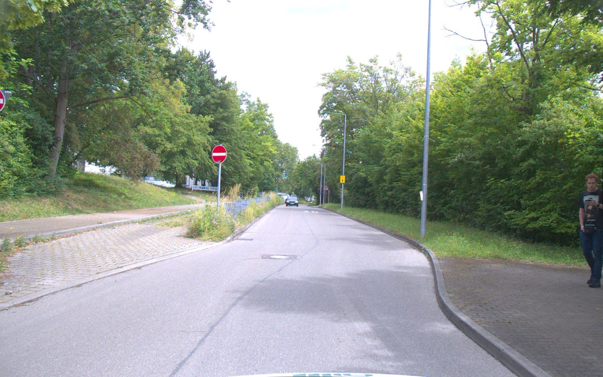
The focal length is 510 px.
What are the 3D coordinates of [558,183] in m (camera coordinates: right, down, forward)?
(6.88, -0.05, 13.81)

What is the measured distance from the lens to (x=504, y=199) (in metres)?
15.5

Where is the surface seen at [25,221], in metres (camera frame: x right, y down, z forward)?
(-8.63, 1.04, 15.61)

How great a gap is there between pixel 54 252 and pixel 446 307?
8072mm

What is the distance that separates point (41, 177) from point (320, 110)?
3390cm

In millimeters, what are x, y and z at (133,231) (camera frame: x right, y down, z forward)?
(-5541, 1397, 16238)

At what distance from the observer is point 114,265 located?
952cm

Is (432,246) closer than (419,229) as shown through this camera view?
Yes

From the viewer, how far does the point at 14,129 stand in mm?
17357

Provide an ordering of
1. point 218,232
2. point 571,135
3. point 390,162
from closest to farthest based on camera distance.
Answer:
point 571,135 → point 218,232 → point 390,162

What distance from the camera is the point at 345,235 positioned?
59.9ft

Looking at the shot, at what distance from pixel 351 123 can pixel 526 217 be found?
117ft

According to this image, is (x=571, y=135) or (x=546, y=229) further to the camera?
(x=546, y=229)

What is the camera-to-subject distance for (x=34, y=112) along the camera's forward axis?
1971 centimetres

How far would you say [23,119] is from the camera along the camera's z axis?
711 inches

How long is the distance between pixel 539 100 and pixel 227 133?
56.9 m

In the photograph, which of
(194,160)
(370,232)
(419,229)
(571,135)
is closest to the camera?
(571,135)

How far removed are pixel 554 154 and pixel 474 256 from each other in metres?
4.45

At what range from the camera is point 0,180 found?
1565 centimetres

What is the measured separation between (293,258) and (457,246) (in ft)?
13.8

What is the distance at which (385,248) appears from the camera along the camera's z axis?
1449 centimetres

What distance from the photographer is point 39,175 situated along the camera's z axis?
19.2 m

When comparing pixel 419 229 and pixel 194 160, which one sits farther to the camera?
pixel 194 160
